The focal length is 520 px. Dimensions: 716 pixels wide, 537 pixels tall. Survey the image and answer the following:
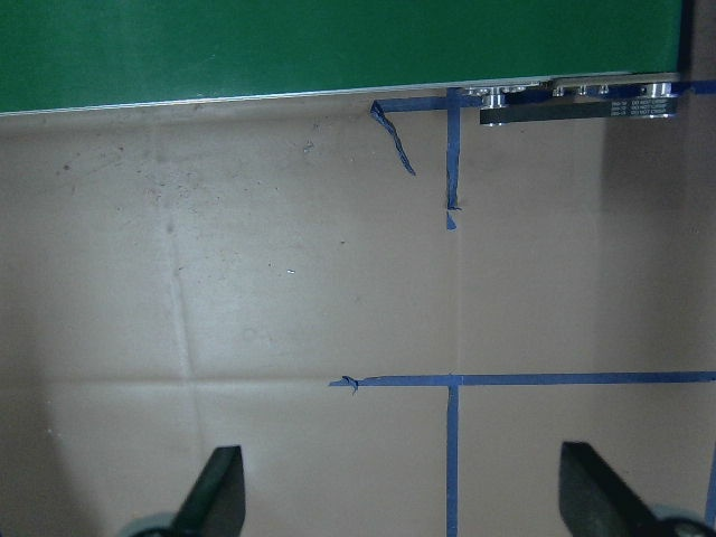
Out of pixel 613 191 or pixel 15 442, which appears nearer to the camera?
pixel 613 191

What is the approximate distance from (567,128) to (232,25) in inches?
10.28

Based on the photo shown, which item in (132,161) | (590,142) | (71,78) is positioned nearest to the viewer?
(71,78)

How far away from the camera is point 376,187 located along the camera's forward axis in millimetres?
433

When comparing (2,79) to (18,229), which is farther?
(18,229)

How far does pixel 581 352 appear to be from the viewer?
1.492 feet

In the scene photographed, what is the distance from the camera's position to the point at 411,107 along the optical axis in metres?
0.414

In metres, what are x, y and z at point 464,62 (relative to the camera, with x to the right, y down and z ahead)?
(0.067, -0.133, 0.336)

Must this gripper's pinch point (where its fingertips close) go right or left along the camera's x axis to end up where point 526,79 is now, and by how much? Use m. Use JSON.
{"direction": "right", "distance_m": 0.095}

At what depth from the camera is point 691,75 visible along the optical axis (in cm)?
39.2

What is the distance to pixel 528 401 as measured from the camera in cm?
47.0

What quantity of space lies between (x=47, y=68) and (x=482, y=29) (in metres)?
0.296

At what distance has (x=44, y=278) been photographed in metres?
0.477

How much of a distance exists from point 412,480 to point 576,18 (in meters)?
0.410

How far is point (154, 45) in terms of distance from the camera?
34.9 cm

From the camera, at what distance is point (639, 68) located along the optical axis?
32.7cm

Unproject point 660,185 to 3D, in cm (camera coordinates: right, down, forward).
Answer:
(24.0, -6.7, 41.4)

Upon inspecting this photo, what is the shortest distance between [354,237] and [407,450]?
0.688 feet

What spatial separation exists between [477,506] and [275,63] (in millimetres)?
432

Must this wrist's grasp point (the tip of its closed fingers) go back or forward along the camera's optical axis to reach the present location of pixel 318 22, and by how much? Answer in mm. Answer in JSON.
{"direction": "forward", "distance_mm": 178}

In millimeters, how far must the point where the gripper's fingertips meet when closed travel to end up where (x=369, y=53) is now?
267

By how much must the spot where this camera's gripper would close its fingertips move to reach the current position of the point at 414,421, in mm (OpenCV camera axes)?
(39, 84, 324)

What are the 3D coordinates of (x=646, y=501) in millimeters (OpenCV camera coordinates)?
(269, 219, 487)

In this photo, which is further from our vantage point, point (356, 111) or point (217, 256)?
point (217, 256)

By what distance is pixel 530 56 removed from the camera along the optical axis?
33.2 cm

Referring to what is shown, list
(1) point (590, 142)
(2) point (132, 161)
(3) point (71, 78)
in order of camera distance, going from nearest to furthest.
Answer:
(3) point (71, 78)
(1) point (590, 142)
(2) point (132, 161)
